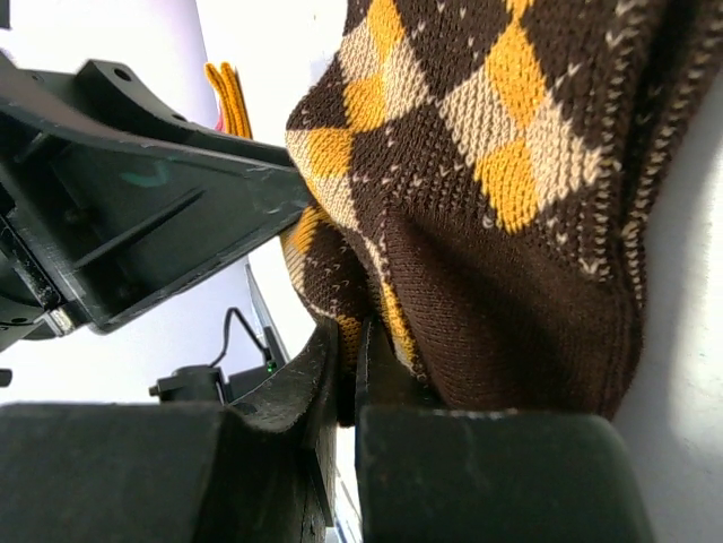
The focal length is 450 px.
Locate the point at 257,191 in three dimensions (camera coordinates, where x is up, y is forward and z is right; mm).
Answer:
(24, 136, -35)

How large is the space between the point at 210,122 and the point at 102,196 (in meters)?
0.580

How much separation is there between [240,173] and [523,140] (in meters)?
0.095

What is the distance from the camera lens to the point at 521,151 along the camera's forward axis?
63 millimetres

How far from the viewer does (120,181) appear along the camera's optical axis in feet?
0.470

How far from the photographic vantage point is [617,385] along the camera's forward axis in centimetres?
6.3

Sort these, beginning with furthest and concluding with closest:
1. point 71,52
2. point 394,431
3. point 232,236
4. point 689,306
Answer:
point 71,52 → point 232,236 → point 689,306 → point 394,431

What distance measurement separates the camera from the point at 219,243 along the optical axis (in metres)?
0.143

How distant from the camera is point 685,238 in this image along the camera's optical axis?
52mm

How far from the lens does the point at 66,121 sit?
0.133 meters

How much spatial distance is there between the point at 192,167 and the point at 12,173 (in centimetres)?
5.7

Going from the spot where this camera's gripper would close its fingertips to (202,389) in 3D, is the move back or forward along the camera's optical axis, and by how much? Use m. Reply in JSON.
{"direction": "forward", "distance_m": 0.353}

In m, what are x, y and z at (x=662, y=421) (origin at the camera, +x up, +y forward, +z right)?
(-0.021, 0.061, 0.041)

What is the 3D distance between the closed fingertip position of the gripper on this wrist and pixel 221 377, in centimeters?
43.7

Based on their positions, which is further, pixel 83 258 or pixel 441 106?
pixel 83 258

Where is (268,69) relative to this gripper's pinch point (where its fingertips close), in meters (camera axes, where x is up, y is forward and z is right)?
(0.133, 0.104, -0.053)

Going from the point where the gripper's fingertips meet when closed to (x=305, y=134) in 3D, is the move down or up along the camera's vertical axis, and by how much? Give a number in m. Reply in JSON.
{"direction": "up", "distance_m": 0.049}

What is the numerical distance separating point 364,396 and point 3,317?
0.175 metres

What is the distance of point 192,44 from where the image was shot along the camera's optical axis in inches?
24.78

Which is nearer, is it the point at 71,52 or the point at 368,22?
the point at 368,22

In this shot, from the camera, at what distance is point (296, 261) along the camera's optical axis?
132 mm

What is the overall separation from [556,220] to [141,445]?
5.4 cm

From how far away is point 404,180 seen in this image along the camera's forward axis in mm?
83

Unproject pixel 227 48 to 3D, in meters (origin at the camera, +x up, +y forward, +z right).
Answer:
(0.191, 0.380, -0.124)

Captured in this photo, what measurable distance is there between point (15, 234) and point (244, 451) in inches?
5.90

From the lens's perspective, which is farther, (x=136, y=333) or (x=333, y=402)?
(x=136, y=333)

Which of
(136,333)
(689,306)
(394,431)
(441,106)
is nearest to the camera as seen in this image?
(394,431)
